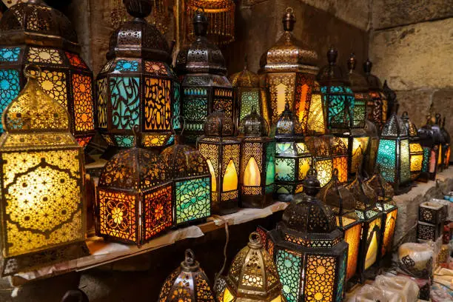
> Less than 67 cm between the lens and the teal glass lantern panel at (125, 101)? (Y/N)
N
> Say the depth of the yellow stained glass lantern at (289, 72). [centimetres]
144 cm
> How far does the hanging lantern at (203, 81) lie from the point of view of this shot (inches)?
49 in
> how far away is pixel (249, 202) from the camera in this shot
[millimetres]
1209 mm
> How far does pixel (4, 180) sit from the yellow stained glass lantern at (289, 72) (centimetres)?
106 cm
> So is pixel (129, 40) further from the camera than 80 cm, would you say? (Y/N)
Y
